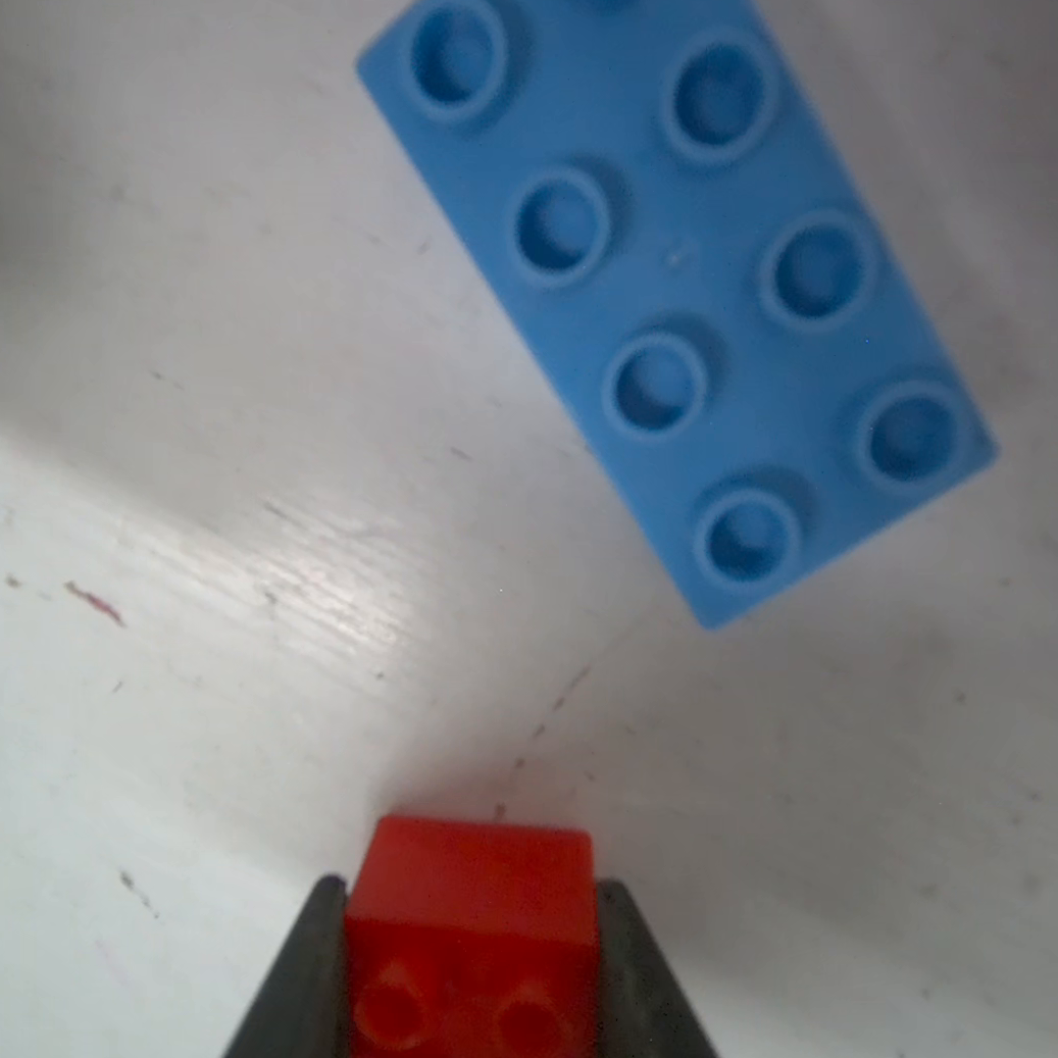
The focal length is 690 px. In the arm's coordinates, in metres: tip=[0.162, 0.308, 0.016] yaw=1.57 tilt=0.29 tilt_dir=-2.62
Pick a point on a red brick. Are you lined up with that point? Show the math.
Red brick: at (473, 978)
Where the gripper would land: (464, 920)
Error right in the picture ≈ 0.002 m
Error up in the picture ≈ 0.003 m
Picture right, in the arm's axes = (cos(yaw), sin(yaw)) = (cos(1.57), sin(1.57)) = (0.001, 1.000)
Picture up, in the arm's axes = (-sin(yaw), cos(yaw)) = (-1.000, 0.001)
Move = error right × picture right + error up × picture up = 0.002 × (0.001, 1.000) + 0.003 × (-1.000, 0.001) = (-0.003, 0.002) m
Target = tip + move = (0.162, 0.308) + (-0.003, 0.002) = (0.159, 0.310) m
Length of the move = √((-0.003)² + 0.002²) = 0.004 m
Lined up (within 0.02 m)? 0.004 < 0.02, so yes
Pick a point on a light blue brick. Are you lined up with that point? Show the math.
Light blue brick: at (678, 260)
Where the gripper would land: (464, 920)
Error right in the picture ≈ 0.021 m
Error up in the picture ≈ 0.079 m
Picture right, in the arm's axes = (cos(yaw), sin(yaw)) = (cos(1.57), sin(1.57)) = (0.001, 1.000)
Picture up, in the arm's axes = (-sin(yaw), cos(yaw)) = (-1.000, 0.001)
Move = error right × picture right + error up × picture up = 0.021 × (0.001, 1.000) + 0.079 × (-1.000, 0.001) = (-0.079, 0.021) m
Target = tip + move = (0.162, 0.308) + (-0.079, 0.021) = (0.083, 0.329) m
Length of the move = √((-0.079)² + 0.021²) = 0.082 m
Lined up (within 0.02 m)? 0.082 ≥ 0.02, so no
